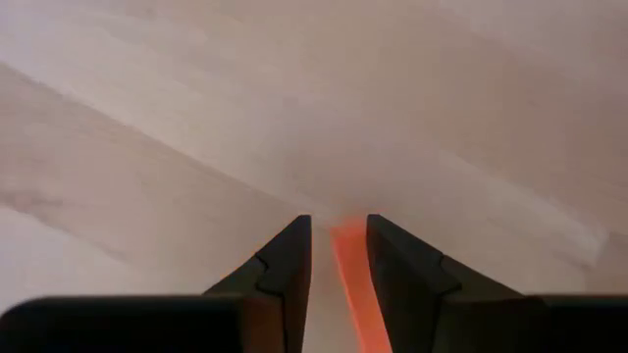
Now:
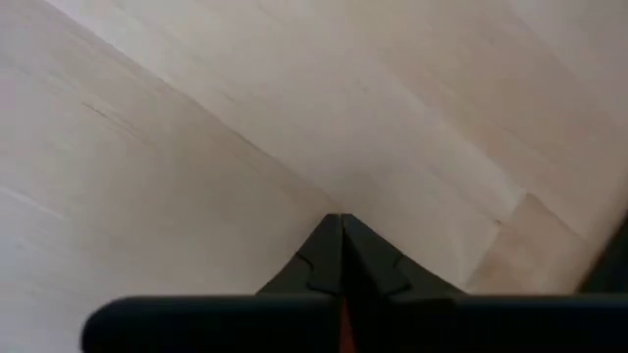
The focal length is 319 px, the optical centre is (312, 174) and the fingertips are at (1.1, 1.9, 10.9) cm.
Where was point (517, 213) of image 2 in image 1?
[603, 256]
